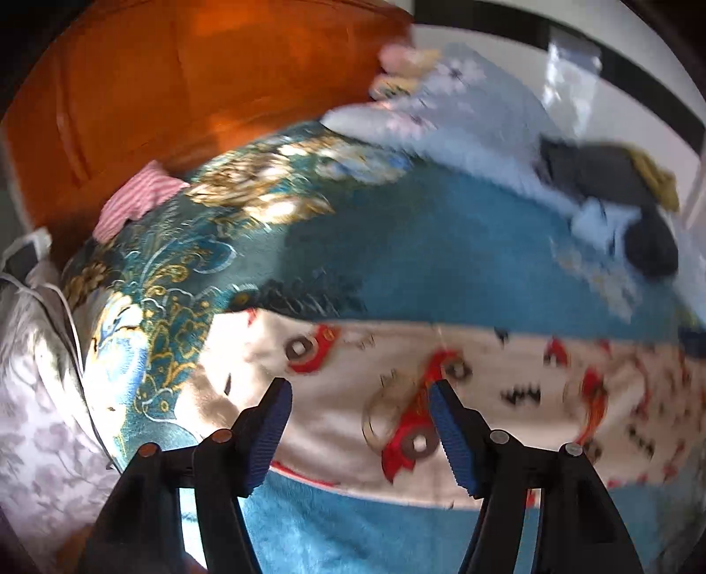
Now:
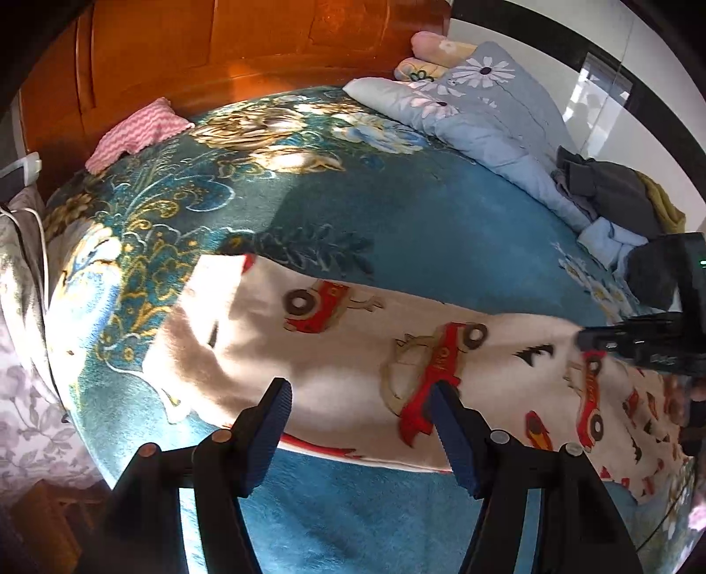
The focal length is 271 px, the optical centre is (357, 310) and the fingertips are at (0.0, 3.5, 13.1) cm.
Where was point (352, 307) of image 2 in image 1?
[345, 346]
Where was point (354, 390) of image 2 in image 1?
[344, 425]
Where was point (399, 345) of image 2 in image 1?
[385, 382]
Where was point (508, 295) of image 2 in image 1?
[498, 305]
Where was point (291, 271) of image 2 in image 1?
[292, 320]
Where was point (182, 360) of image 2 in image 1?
[204, 407]
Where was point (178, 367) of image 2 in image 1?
[201, 413]
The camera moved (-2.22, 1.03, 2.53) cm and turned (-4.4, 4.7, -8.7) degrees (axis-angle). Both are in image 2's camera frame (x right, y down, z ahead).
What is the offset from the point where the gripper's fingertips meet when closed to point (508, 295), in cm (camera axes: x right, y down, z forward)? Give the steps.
Match in image 1: (498, 305)
Lens distortion: too large to triangulate
Estimated depth ≈ 23.3 cm
Right of the camera ≈ 14.6 cm
Down from the camera ≈ -1.5 cm
From the fingertips = (right, down, depth) - fingertips = (14.6, -1.5, 23.3) - (0.0, 3.5, 13.1) = (14.6, -5.0, 10.2) cm
Between the fingers? no
